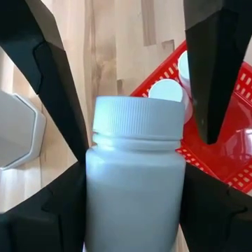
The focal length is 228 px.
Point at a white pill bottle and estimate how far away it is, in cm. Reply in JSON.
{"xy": [136, 174], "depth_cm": 7.8}
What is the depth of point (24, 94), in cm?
42.6
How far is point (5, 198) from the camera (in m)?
0.40
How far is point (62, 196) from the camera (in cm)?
6.8
